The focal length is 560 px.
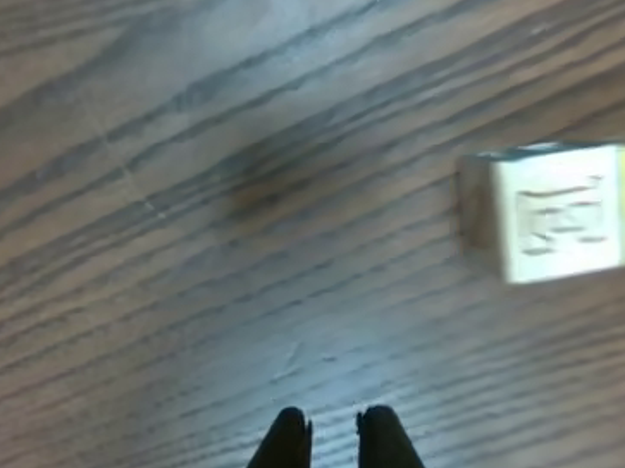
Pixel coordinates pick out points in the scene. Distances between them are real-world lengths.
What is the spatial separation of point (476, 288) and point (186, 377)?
89 mm

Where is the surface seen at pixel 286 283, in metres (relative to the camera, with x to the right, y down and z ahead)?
(-0.007, 0.014, 0.160)

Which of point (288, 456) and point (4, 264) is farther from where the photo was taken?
point (4, 264)

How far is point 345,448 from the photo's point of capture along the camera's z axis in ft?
0.559

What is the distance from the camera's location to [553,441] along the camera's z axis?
17.4 cm

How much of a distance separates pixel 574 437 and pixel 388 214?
95 mm

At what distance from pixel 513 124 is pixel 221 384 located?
112 mm

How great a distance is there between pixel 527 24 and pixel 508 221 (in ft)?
0.193

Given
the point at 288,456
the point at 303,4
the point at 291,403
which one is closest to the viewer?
the point at 288,456

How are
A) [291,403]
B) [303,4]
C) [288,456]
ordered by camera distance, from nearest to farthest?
1. [288,456]
2. [303,4]
3. [291,403]

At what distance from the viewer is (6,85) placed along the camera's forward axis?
147 mm

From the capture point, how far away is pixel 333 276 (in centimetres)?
16.0

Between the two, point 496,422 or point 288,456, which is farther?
point 496,422

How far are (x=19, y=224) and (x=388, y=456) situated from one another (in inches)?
4.87

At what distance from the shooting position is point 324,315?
16.2 cm

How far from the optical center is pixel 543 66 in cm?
15.3

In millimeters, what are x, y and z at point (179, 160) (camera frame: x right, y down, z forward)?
(-36, -20, 152)

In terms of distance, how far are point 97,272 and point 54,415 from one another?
0.045 metres

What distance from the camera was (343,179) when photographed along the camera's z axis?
0.155m

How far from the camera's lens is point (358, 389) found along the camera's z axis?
167 mm

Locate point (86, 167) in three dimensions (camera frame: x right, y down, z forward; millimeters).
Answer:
(-60, -18, 151)

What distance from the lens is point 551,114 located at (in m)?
0.155

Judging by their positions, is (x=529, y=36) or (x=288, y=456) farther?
(x=529, y=36)
